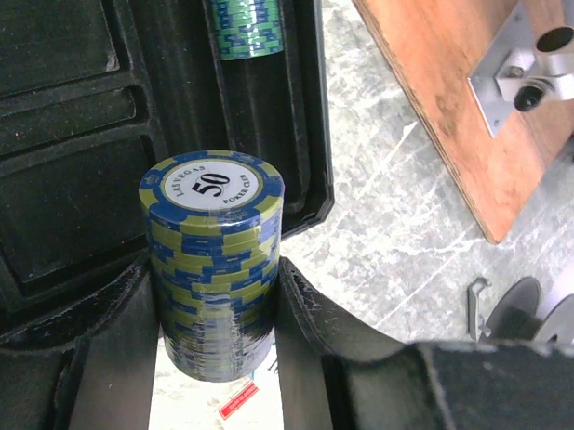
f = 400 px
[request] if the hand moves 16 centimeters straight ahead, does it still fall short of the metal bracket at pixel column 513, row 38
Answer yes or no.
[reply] yes
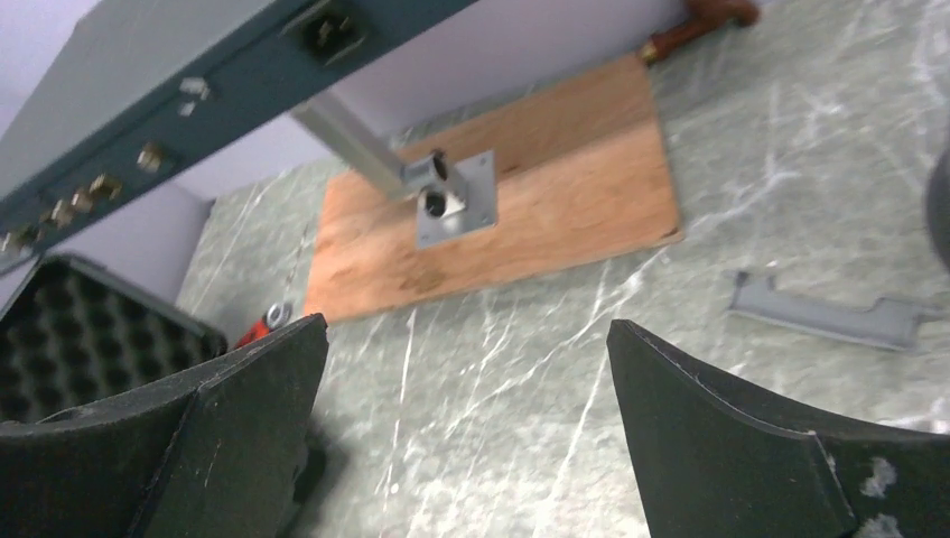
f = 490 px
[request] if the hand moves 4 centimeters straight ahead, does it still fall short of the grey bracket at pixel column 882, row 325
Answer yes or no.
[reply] yes
